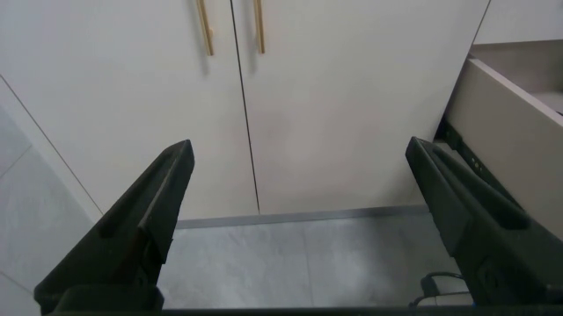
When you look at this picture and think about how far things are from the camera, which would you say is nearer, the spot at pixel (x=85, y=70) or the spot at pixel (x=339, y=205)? The spot at pixel (x=85, y=70).
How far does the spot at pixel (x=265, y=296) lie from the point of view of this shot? 70.3 cm.
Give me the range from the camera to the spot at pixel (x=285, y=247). 80.6 cm.
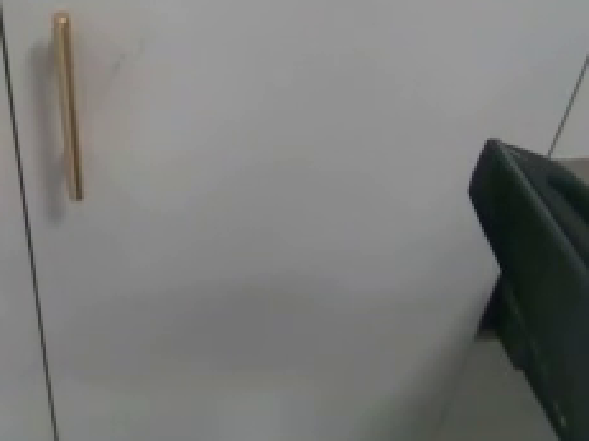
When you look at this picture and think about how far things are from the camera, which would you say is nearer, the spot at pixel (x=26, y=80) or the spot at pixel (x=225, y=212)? The spot at pixel (x=26, y=80).
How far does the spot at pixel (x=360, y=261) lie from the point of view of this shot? 71.7 cm.
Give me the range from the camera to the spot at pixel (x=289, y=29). 54.0 cm.
